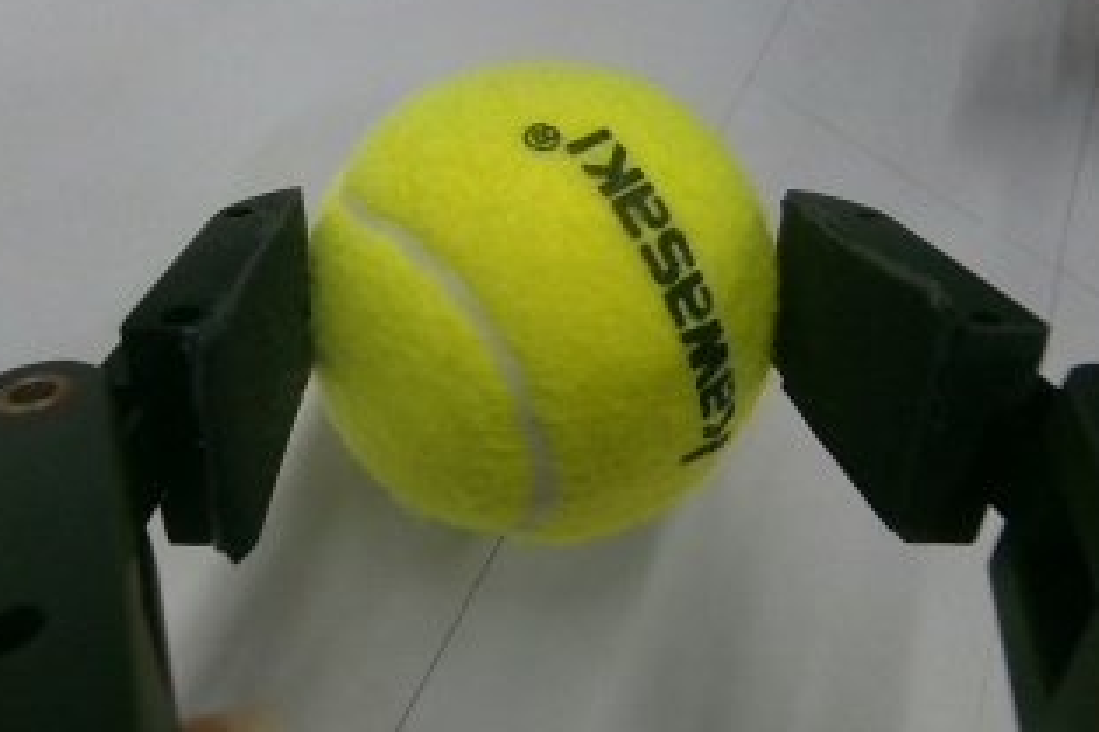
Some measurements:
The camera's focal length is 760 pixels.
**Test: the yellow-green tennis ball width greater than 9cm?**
no

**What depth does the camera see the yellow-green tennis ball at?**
About 7.8cm from the camera.

